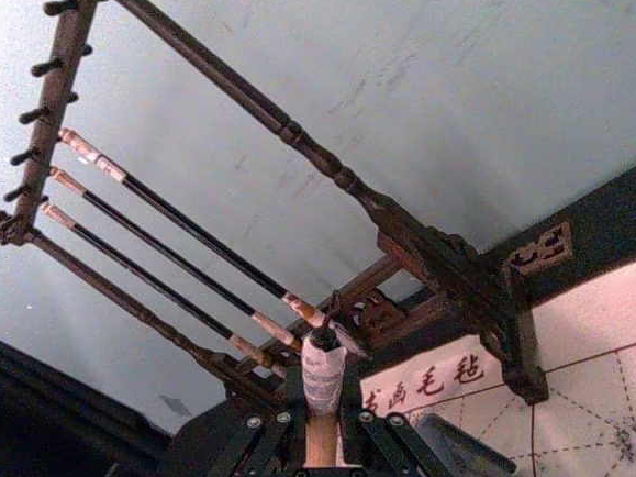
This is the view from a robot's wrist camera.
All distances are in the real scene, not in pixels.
**Kindly provide the distance between the spot at 577,45 and the spot at 336,300.**
From the spot at 577,45 to the spot at 336,300 it is 22 centimetres.

**how far behind the spot at 336,300, depth-wise, is the spot at 278,161?**
Taking the spot at 336,300 as the reference, the spot at 278,161 is farther away by 11 centimetres.

**What depth would a depth sensor at the camera report for the spot at 577,45?**
Along the camera's viewing axis, the spot at 577,45 is 28 centimetres out.

**What's the camera depth reading for the spot at 445,203?**
The depth of the spot at 445,203 is 38 centimetres.

**how far away is the spot at 594,299 from the camera in this shot**
The camera is separated from the spot at 594,299 by 26 centimetres.

**In this picture, how far from the camera is the spot at 493,174?**
Measured from the camera, the spot at 493,174 is 35 centimetres away.

**What is the distance between the spot at 445,203 and the spot at 278,161, measured point to point?**
The spot at 445,203 and the spot at 278,161 are 15 centimetres apart.

